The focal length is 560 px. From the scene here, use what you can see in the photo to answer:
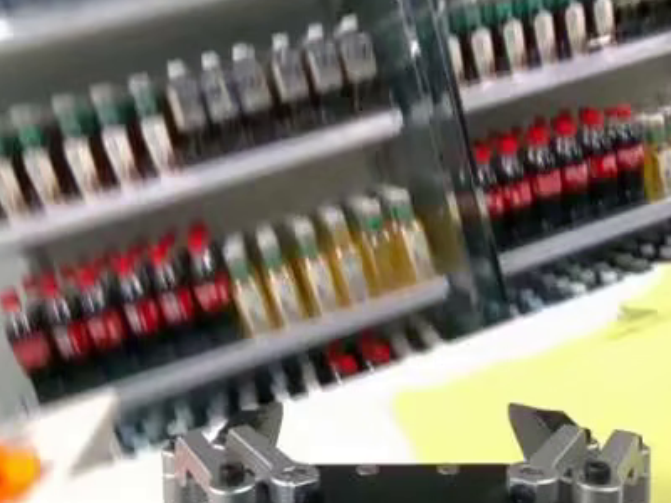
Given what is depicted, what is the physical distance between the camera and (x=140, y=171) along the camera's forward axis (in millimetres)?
1085

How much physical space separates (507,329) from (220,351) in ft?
2.11

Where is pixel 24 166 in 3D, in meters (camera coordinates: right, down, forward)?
(-0.566, -0.153, 1.041)

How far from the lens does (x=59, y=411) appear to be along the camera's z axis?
0.83 meters

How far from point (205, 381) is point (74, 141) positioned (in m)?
0.59

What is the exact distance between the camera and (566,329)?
590 mm

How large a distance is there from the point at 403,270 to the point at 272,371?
0.41 m

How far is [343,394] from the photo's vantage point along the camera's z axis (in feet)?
1.95

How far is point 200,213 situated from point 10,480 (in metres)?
0.82

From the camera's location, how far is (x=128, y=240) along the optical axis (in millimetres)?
1344

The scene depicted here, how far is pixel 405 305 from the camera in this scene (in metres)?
1.13

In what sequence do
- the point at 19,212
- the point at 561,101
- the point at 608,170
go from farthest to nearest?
the point at 561,101, the point at 608,170, the point at 19,212

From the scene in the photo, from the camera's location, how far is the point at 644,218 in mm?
1192

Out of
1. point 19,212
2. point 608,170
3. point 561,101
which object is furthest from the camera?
point 561,101

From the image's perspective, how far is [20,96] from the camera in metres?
1.33

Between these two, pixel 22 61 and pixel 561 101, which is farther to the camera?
pixel 561 101

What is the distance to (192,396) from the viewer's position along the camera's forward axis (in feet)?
4.19

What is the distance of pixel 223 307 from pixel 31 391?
404mm

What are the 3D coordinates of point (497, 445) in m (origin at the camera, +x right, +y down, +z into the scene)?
(0.129, 0.154, 0.426)

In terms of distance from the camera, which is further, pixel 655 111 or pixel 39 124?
pixel 655 111

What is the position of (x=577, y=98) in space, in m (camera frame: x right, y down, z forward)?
(0.654, -0.412, 1.474)

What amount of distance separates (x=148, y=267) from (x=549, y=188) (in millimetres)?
847

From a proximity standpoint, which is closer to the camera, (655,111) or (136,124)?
(136,124)
